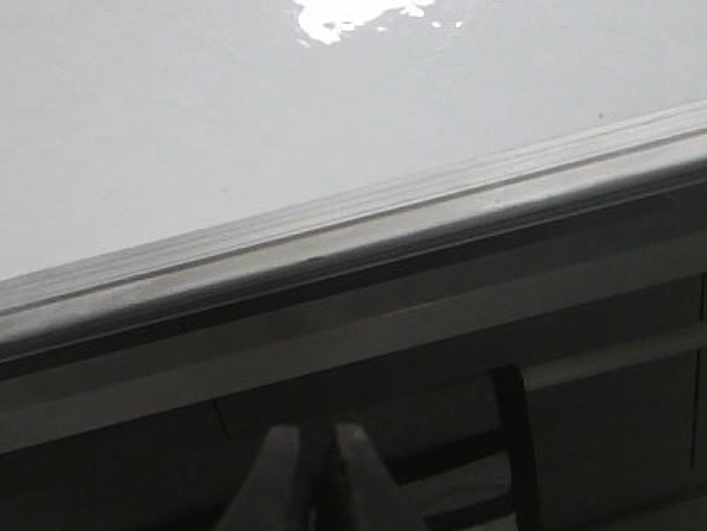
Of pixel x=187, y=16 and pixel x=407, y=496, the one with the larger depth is pixel x=407, y=496.
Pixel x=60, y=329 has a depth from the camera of 9.2 in.
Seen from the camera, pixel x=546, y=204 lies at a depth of 9.4 in.
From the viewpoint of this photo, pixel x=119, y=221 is 9.6 in away.
